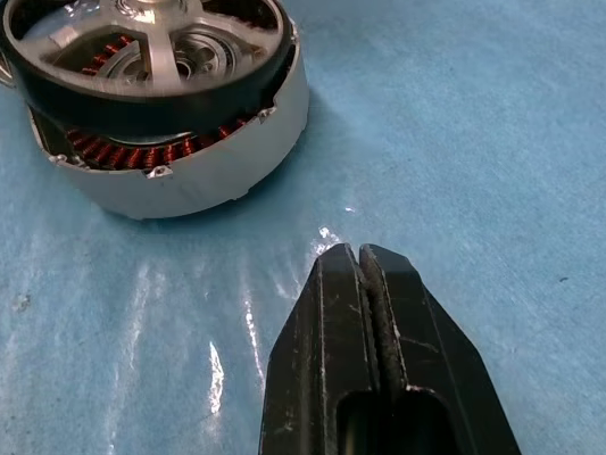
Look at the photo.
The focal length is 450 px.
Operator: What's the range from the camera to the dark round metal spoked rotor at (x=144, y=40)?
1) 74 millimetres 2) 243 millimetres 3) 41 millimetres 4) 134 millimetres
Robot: 4)
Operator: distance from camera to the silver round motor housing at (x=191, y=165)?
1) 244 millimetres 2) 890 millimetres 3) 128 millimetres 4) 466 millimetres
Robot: 3)
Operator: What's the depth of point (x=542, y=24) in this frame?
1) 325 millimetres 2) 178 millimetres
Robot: 2)
